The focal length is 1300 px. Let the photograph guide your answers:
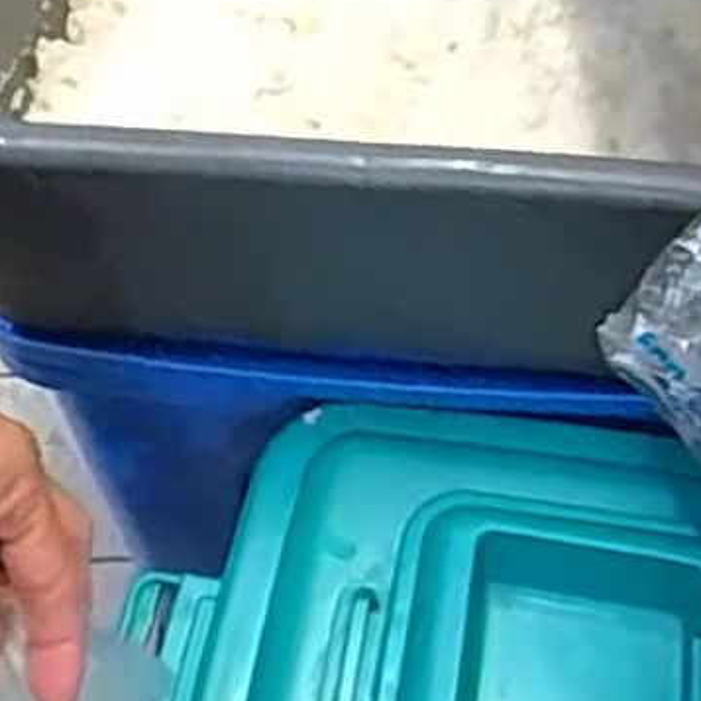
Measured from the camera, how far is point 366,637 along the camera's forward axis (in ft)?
1.927

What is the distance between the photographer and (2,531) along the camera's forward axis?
398 millimetres

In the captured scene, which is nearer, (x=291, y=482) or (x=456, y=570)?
(x=456, y=570)

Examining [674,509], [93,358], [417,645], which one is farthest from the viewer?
[93,358]

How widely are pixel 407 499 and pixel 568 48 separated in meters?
0.296

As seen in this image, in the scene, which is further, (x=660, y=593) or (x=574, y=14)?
(x=574, y=14)

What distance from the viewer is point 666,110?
0.728 m

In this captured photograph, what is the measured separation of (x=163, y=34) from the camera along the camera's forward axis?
30.55 inches

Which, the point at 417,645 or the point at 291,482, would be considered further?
the point at 291,482

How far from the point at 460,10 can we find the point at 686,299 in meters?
0.398

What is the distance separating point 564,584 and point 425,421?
112 mm

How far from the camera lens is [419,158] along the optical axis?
50.9 cm

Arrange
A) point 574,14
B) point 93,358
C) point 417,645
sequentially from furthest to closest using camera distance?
point 574,14, point 93,358, point 417,645

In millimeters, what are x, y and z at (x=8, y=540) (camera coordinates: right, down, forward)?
(-103, 57, 399)

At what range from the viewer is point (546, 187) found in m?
0.506

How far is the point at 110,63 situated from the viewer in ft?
2.527

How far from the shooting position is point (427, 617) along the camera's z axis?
56.9cm

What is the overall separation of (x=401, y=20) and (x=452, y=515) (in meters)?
0.315

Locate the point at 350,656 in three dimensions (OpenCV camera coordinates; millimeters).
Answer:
(0, 133, 592)

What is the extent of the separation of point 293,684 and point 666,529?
0.595ft

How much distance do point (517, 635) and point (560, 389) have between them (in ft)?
0.420

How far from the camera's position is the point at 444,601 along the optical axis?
1.860ft

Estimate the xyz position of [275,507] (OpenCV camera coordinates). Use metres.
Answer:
(-0.037, 0.077, 0.661)
